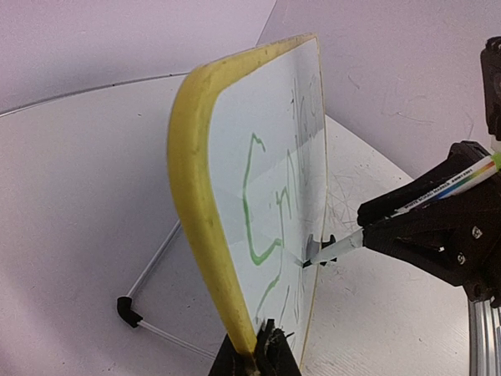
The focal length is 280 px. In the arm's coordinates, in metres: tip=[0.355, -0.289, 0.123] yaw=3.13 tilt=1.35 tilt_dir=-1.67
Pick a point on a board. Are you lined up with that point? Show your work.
Board: pixel (248, 154)
Where the gripper would land if it went straight down: (257, 339)
Offset right in the image ≈ -0.025 m
Offset up in the image ≈ 0.020 m
Image right, in the arm's axes = (cos(yaw), sin(yaw)) = (cos(3.13), sin(3.13)) = (-1.000, 0.012)
Image up, in the arm's axes = (-sin(yaw), cos(yaw)) = (-0.012, -1.000)
Move = offset right * image right + offset up * image up = -0.025 * (-1.000, 0.012) + 0.020 * (-0.012, -1.000) = (0.025, -0.020) m
Target = tip + move = (0.355, -0.289) + (0.025, -0.020) = (0.380, -0.309) m
Length of the move = sqrt(0.025^2 + (-0.020)^2) = 0.032 m
Lined up (within 0.02 m)? 0.032 >= 0.02, so no
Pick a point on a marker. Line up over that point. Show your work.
Marker: pixel (489, 165)
Where the gripper would land if it went straight down: (257, 339)
Offset right in the image ≈ 0.098 m
Offset up in the image ≈ 0.058 m
Image right, in the arm's axes = (cos(yaw), sin(yaw)) = (cos(3.13), sin(3.13)) = (-1.000, 0.012)
Image up, in the arm's axes = (-sin(yaw), cos(yaw)) = (-0.012, -1.000)
Move = offset right * image right + offset up * image up = 0.098 * (-1.000, 0.012) + 0.058 * (-0.012, -1.000) = (-0.099, -0.057) m
Target = tip + move = (0.355, -0.289) + (-0.099, -0.057) = (0.256, -0.346) m
Length of the move = sqrt((-0.099)^2 + (-0.057)^2) = 0.114 m
Lined up already (within 0.02 m)? 0.114 >= 0.02, so no
